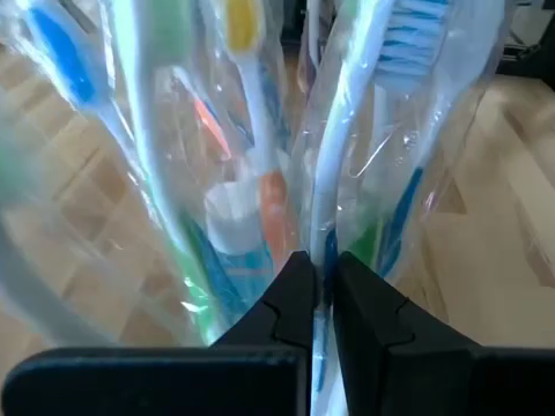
The camera is separated from the spot at pixel (541, 338) by 21 centimeters.
Between the spot at pixel (91, 290) and the spot at pixel (155, 289), the distance is 4 centimeters.
From the lens, the spot at pixel (155, 289) is about 22 centimeters away.
Seen from the camera, of the spot at pixel (518, 146) and the spot at pixel (91, 290) the further one is the spot at pixel (518, 146).
The estimated distance from the spot at pixel (64, 246) to the spot at pixel (356, 296) is 23 centimeters.
Of the spot at pixel (356, 296) and the spot at pixel (64, 246), nearest the camera position is the spot at pixel (356, 296).
The spot at pixel (67, 234) appears at a camera distance of 25 centimeters.
